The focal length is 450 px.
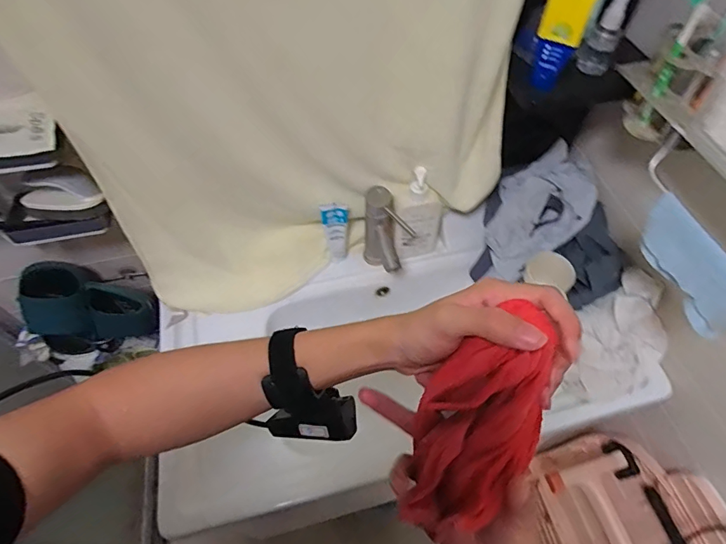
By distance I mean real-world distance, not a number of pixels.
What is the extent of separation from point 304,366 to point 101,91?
0.504m

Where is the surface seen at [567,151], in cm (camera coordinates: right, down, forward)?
(37.5, -22.1, 80.3)

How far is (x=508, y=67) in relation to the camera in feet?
1.967

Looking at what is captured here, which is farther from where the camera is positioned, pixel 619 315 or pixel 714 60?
pixel 619 315

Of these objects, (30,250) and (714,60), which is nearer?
(714,60)

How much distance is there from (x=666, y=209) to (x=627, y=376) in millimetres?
300

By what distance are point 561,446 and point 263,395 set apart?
0.875 m

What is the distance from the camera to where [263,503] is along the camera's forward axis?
653mm

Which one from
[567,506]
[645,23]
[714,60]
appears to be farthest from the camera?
[567,506]

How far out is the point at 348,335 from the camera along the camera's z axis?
1.072 ft

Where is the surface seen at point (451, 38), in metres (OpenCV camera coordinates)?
(0.113, -0.294, 0.559)

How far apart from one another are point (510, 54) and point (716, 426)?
2.064ft

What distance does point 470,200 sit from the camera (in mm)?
779

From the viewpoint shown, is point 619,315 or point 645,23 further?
point 619,315

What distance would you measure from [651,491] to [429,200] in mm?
670

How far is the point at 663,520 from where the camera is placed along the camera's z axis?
0.777m

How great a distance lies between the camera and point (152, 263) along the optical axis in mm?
761

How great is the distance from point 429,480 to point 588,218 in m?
0.654

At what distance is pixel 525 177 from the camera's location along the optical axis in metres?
0.799

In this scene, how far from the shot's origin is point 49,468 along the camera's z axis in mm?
292

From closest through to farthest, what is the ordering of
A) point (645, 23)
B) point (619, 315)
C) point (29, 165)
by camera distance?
point (29, 165)
point (645, 23)
point (619, 315)

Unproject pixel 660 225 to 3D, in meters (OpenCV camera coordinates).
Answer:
(0.362, -0.057, 0.527)

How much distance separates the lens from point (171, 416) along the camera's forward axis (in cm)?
33.8
